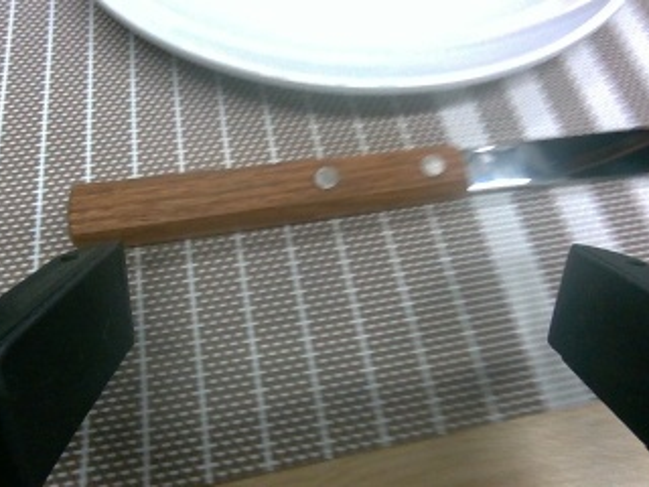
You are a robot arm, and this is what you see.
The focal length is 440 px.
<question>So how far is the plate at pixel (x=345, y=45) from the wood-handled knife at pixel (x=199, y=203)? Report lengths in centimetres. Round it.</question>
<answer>7 cm</answer>
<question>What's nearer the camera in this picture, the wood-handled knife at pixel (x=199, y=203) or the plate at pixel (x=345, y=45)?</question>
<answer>It's the wood-handled knife.</answer>
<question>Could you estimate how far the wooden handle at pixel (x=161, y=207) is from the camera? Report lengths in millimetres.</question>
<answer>Somewhere near 106 mm.</answer>
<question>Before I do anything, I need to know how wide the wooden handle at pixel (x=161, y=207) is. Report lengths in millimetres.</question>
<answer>It measures about 15 mm.</answer>
